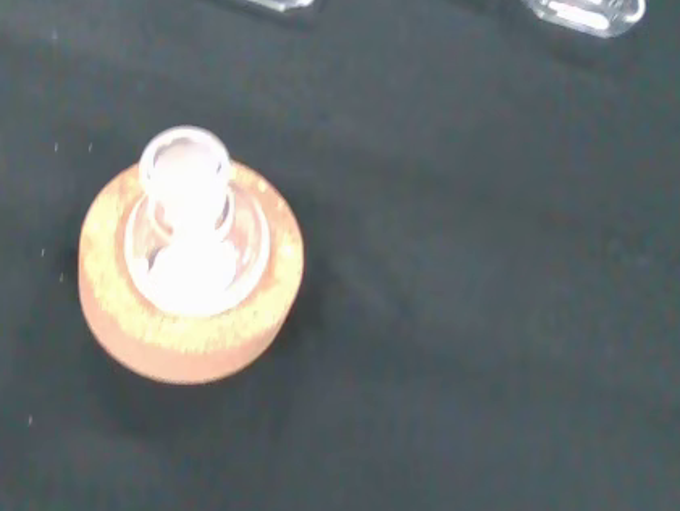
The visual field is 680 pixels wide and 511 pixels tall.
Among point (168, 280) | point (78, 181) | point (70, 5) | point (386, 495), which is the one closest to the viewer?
point (168, 280)

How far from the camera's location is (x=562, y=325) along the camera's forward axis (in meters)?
0.408

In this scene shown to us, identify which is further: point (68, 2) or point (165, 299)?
point (68, 2)

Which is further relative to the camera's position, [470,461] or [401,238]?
[401,238]

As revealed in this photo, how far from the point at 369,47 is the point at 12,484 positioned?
23.9 cm

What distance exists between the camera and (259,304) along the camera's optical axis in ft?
1.141

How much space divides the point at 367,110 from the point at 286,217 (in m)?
0.088

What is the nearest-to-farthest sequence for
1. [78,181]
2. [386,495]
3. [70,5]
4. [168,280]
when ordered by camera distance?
[168,280] < [386,495] < [78,181] < [70,5]

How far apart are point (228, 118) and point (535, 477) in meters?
0.189

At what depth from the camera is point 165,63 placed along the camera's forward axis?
416mm

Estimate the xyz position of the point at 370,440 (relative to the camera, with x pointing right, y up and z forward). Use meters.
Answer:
(0.011, -0.068, 0.367)

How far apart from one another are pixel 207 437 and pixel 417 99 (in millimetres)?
180

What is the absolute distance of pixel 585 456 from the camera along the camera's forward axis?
385 millimetres

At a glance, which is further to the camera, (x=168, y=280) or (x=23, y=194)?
(x=23, y=194)

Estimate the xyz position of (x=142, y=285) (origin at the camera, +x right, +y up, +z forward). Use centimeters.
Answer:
(-6.7, -1.0, 33.7)

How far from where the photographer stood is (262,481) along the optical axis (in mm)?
351

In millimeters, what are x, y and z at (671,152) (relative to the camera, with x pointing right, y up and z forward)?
(155, 48, 463)

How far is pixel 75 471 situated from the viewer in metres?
0.337

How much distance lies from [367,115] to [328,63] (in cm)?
3.0

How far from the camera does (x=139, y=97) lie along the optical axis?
16.00 inches

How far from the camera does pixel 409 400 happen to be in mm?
378

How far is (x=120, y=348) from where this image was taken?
13.63 inches

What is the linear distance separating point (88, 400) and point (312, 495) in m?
0.086
